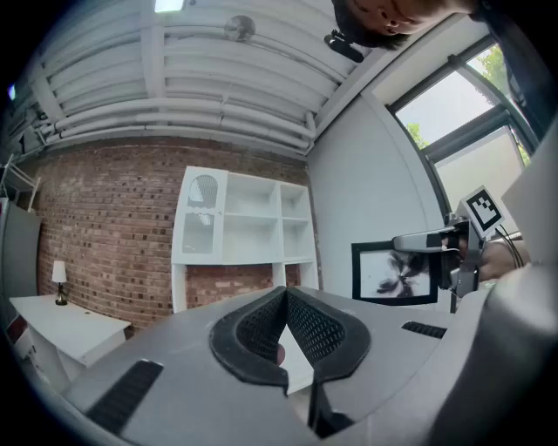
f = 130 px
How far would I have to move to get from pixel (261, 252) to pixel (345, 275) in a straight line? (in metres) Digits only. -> 0.822
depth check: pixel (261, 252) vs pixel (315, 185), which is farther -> pixel (315, 185)
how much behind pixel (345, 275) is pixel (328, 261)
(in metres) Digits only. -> 0.215
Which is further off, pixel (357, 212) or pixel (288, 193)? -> pixel (288, 193)
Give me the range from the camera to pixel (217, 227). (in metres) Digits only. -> 0.782
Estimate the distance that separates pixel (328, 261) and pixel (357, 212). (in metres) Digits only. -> 0.604
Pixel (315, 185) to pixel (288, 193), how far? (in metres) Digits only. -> 0.527
